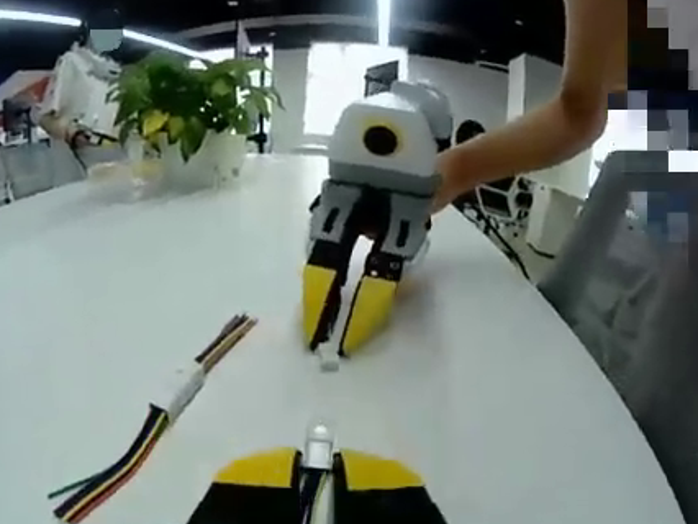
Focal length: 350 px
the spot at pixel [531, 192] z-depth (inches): 138.6
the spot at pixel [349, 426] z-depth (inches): 5.5
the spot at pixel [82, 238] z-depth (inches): 14.0
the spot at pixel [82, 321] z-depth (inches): 7.4
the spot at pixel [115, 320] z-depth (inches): 7.7
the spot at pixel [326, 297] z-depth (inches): 7.8
